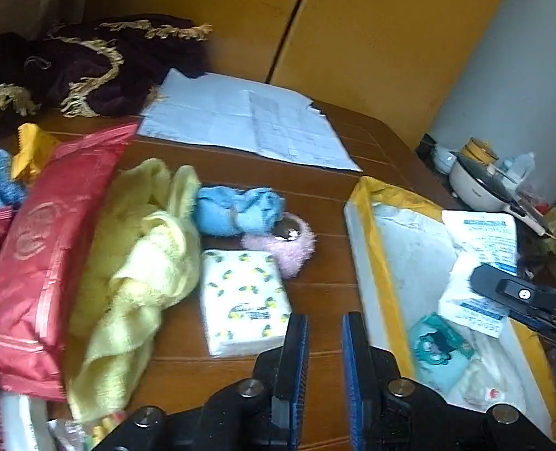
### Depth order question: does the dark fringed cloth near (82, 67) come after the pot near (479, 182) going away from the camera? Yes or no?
no

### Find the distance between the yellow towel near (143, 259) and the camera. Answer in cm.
18.6

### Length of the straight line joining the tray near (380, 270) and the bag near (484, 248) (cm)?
8.4

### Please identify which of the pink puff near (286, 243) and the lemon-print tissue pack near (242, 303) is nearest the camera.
lemon-print tissue pack

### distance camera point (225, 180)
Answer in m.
0.348

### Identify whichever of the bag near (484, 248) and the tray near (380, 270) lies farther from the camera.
tray

